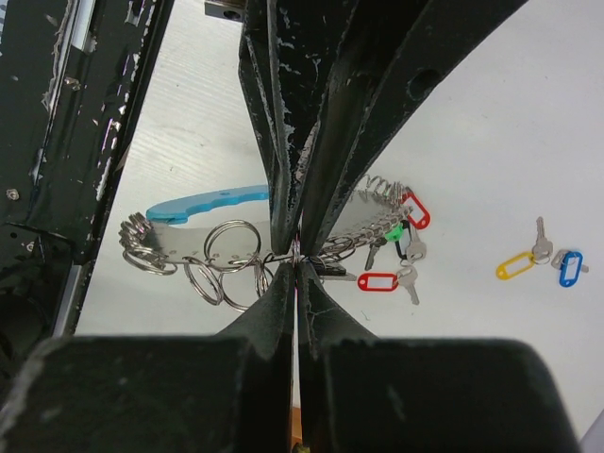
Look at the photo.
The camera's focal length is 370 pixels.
### Tell me the distance from the viewpoint to the point at 104,311. Measure in cm.
Approximately 41.2 centimetres

### Tell me the distance from the viewpoint to the point at 533,149. Measure in cm.
Approximately 40.2 centimetres

### Tell me the distance from the viewpoint to the point at 502,76. Measure in cm.
Approximately 37.7 centimetres

### Tell me the distance from the viewpoint to the point at 25,18. Measure in cm.
Approximately 32.2 centimetres

### Tell me the distance from the viewpoint to the point at 254,325. Measure in cm.
Approximately 8.4 centimetres

### Tell me the distance from the viewpoint to the point at 592,205. Measure in cm.
Approximately 42.7 centimetres

### Tell me the distance from the viewpoint to the point at 168,159. Measure in cm.
Approximately 37.1 centimetres

